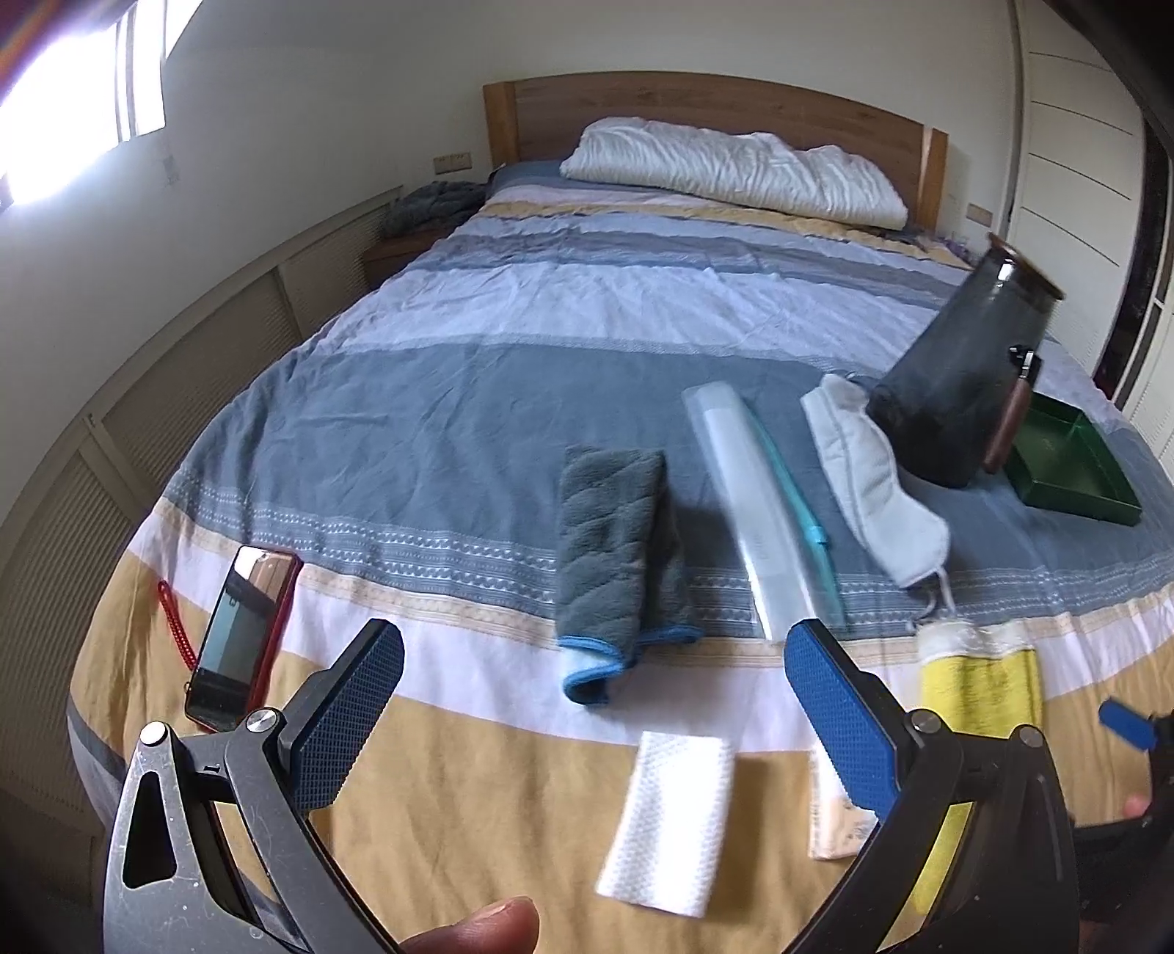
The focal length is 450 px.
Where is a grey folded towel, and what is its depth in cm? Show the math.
Location: (619, 534)
Edges: (556, 579), (684, 565)
Size in the image = √((684 − 556)² + (579 − 565)²) = 129 px
Actual size ≈ 7.5 cm
Depth = focal length × actual size ÷ size in the image = 450 × 7.5 ÷ 129 = 26.2 cm
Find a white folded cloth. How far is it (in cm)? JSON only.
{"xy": [666, 823], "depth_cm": 16.8}
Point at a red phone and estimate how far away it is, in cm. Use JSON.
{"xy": [238, 639], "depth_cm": 24.6}
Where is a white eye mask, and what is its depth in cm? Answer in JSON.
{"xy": [866, 477], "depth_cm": 27.8}
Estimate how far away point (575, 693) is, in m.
0.222
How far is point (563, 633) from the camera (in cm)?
22.4
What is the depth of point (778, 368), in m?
0.432
